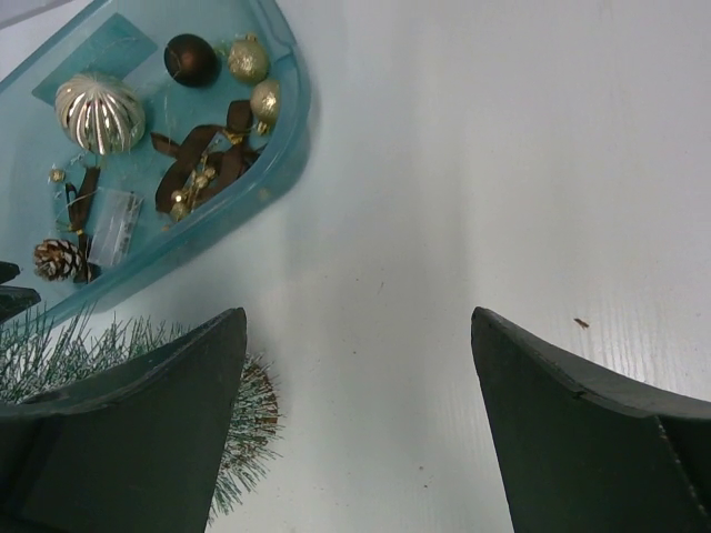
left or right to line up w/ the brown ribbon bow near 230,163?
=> My answer: left.
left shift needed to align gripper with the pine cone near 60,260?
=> yep
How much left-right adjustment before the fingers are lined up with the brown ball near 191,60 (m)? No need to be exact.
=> Roughly 0.15 m left.
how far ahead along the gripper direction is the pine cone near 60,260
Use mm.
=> About 197 mm, forward only.
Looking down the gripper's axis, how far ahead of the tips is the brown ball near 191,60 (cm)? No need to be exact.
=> Approximately 32 cm.
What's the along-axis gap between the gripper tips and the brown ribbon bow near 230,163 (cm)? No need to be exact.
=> 24 cm or so.
